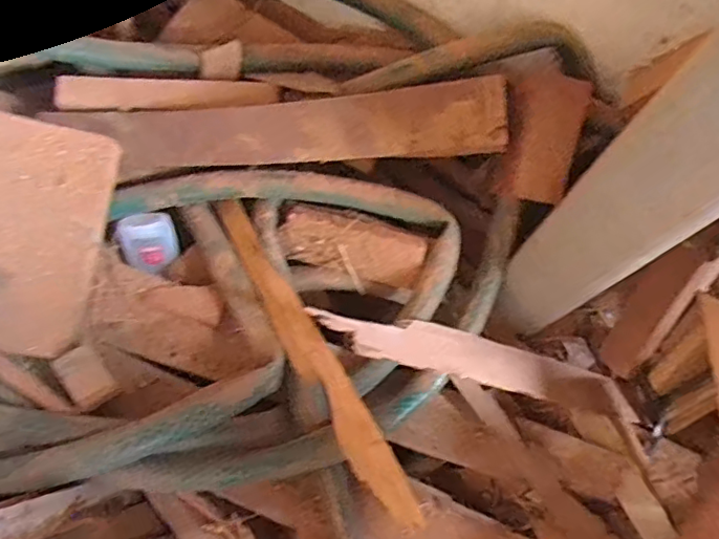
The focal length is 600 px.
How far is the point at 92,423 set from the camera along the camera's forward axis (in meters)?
0.346

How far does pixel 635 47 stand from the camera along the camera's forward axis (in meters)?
0.373

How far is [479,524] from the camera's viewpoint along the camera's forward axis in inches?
16.53

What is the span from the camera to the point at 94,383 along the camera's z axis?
0.355 m

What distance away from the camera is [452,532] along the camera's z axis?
414 mm

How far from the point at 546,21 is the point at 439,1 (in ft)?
0.253

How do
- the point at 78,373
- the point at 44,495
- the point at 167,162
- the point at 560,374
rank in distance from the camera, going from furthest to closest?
the point at 560,374
the point at 167,162
the point at 78,373
the point at 44,495

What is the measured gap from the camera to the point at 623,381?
48.6cm

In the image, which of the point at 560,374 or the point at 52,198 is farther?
the point at 560,374

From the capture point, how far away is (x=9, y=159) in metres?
0.368

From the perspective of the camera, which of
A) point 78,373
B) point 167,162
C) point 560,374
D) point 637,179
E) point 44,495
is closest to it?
point 637,179

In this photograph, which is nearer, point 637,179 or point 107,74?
point 637,179

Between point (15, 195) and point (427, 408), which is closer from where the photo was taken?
point (15, 195)

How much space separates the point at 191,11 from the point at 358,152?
0.190 metres

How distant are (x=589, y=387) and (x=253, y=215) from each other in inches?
11.06

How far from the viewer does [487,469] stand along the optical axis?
41.7 cm

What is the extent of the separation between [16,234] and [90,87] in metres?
0.113

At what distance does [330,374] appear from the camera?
1.160ft

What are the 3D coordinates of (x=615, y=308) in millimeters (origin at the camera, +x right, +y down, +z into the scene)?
(212, 32, 498)

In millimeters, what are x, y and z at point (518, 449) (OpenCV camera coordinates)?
(109, 124, 414)

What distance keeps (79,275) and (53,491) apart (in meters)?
0.129

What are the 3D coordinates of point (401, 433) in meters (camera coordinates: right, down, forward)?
(0.029, 0.112, 0.410)

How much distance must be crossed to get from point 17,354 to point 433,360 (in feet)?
0.830
